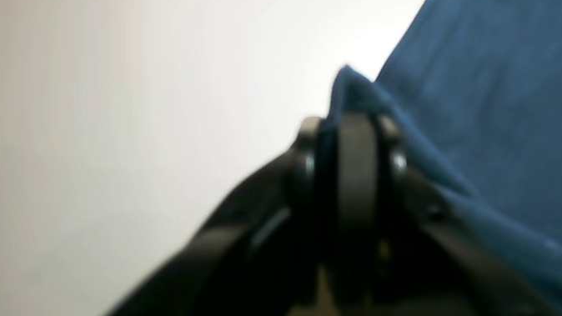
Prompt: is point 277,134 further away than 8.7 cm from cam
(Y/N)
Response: Y

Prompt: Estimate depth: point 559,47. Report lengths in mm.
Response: 221 mm

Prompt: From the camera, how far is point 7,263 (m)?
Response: 0.203 m

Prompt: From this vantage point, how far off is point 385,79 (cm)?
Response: 21.6 cm

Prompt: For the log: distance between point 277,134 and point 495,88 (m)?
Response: 0.110 m

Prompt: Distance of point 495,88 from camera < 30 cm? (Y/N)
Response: Y

